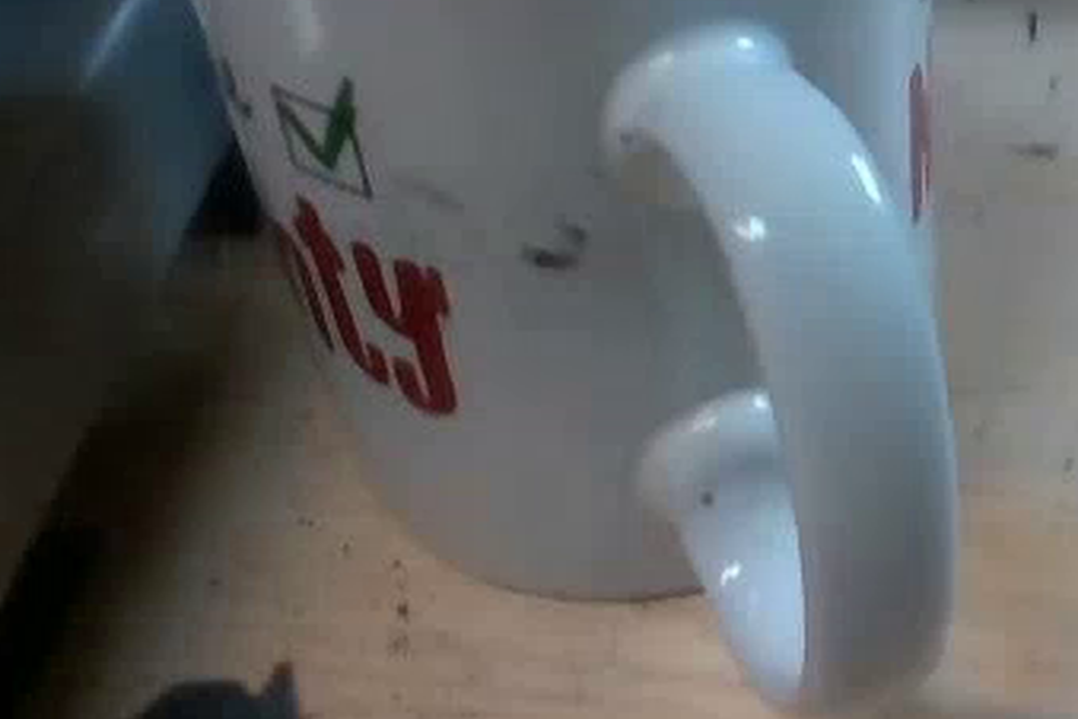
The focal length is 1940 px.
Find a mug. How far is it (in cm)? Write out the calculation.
Location: (459, 319)
Endpoints: (249, 162), (923, 136)
Size in the image = √((923 - 249)² + (162 - 136)²) = 675 px
Actual size ≈ 7.4 cm
Depth = focal length × actual size / size in the image = 1940 × 7.4 / 675 = 21.3 cm
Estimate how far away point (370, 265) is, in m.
0.207
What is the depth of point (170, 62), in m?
0.252
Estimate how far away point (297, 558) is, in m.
0.249
